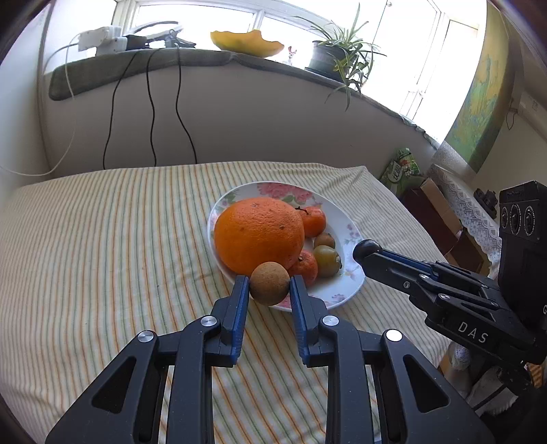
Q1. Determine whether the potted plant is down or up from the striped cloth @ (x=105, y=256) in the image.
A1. Up.

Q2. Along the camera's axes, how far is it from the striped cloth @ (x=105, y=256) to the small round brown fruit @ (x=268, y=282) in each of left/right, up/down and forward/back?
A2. Right 6.6 inches, down 0.0 inches, back 2.0 inches.

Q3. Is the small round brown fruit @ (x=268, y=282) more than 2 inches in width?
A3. No.

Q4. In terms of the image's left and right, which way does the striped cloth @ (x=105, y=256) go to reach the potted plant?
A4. Right.

